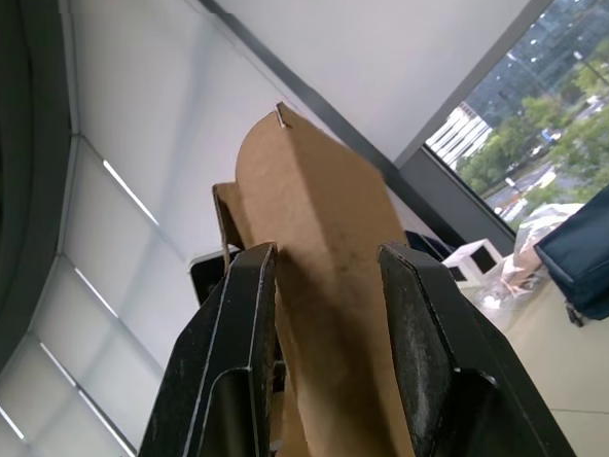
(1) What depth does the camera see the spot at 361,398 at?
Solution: around 8.6 cm
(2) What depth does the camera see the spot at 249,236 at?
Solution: around 12.1 cm
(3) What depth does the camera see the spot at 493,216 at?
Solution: around 107.7 cm
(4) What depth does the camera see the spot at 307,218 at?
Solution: around 10.3 cm
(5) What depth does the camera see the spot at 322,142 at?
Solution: around 12.5 cm
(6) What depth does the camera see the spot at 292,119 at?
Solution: around 12.0 cm
